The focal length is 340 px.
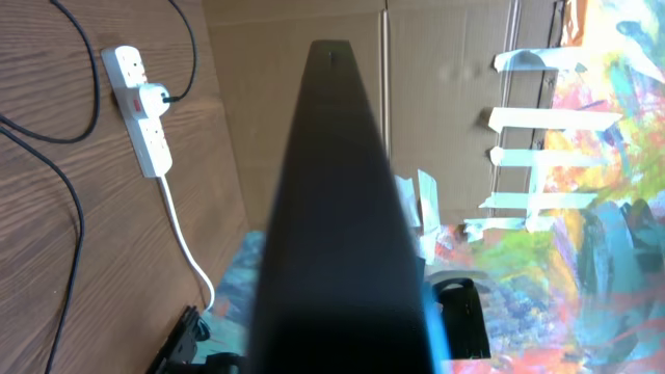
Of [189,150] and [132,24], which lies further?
[189,150]

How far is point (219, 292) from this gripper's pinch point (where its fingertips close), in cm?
83.0

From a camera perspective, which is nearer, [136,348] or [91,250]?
[91,250]

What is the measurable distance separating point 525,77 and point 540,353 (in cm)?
100.7

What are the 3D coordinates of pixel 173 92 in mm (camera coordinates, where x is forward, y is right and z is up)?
(675, -322, 190)

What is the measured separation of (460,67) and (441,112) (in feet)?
0.401

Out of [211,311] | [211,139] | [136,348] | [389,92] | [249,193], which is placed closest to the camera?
[136,348]

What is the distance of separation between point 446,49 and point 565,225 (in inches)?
25.84

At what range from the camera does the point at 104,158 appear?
0.484m

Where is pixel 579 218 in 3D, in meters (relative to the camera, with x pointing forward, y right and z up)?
(1.011, 0.743, -0.094)

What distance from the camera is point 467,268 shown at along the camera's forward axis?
1.105m

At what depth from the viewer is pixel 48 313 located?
38.6cm

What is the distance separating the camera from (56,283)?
399 mm

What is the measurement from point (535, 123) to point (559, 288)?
0.594 m

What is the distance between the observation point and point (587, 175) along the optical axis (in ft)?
3.126

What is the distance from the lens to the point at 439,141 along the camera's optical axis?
3.070 feet

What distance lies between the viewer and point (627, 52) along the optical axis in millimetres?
823

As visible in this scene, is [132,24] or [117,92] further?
[132,24]

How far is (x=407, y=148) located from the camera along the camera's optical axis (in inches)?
37.37

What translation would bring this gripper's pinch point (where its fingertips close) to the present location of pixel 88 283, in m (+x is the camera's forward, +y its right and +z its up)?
(0.349, -0.324, -0.093)

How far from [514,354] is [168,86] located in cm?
141.4

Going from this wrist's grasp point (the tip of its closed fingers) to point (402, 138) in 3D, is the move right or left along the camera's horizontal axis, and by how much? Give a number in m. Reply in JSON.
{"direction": "right", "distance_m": 0.193}

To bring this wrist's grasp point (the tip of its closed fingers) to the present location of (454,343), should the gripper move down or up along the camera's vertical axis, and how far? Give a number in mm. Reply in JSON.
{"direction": "down", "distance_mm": 90}

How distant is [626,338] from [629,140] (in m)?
0.750

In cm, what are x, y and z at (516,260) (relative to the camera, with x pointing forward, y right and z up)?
(108.2, 59.2, -23.4)

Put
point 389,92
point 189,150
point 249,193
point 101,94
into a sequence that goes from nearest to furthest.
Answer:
1. point 101,94
2. point 189,150
3. point 389,92
4. point 249,193

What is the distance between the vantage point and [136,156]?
554 mm
